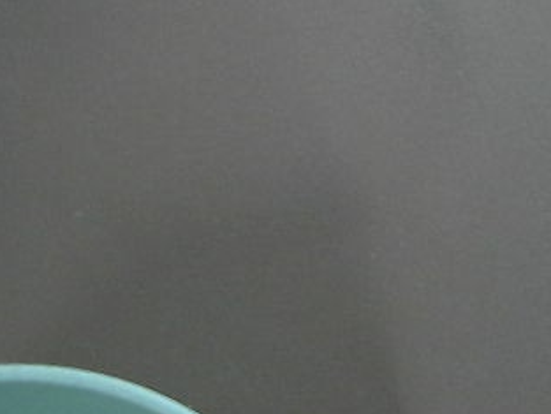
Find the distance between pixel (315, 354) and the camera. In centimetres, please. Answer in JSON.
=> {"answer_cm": 20.7}
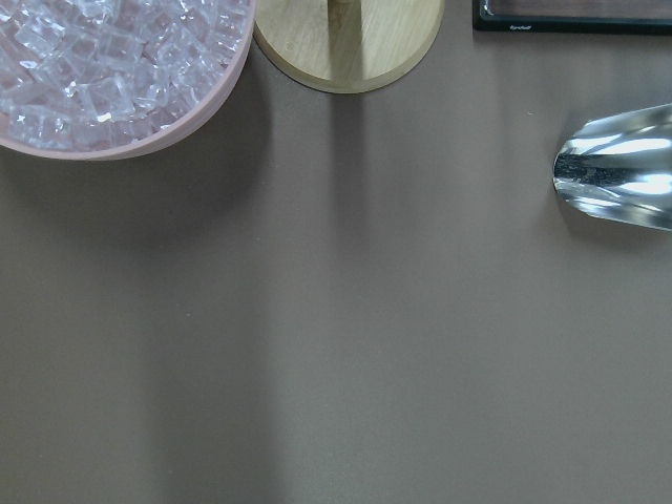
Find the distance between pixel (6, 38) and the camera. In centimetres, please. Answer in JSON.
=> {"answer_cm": 31.2}
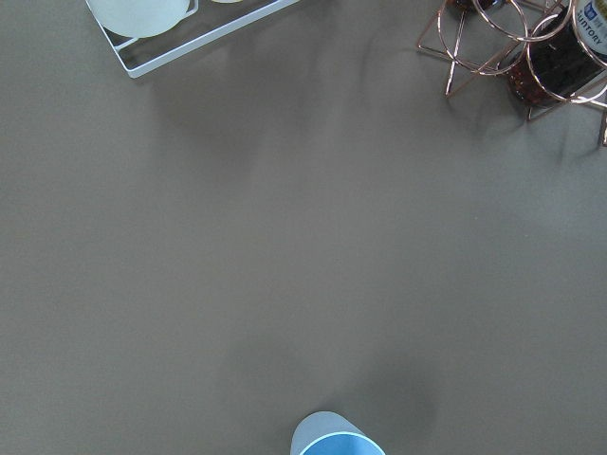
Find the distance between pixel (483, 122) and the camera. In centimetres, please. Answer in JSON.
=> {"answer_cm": 44.5}
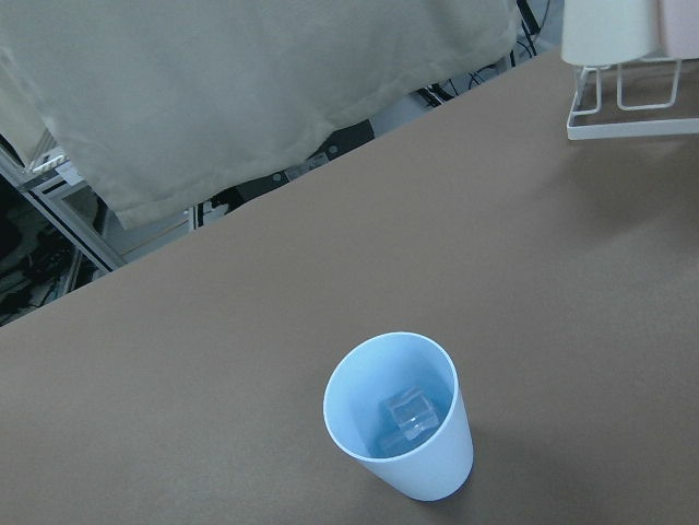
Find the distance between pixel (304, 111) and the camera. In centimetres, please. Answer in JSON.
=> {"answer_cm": 116.9}
